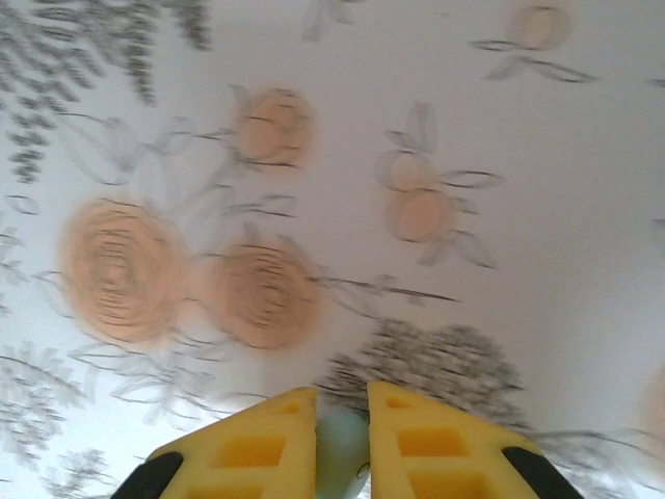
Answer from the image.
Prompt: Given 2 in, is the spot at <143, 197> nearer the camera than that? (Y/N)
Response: N

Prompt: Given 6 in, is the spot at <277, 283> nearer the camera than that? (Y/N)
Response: Y

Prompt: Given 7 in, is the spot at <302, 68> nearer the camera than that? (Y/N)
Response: Y

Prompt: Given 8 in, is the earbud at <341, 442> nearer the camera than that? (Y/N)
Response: Y

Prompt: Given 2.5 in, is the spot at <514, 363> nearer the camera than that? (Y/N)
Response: N

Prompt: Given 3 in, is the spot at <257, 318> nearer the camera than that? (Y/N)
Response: N

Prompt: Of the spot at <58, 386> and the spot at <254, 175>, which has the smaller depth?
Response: the spot at <254, 175>

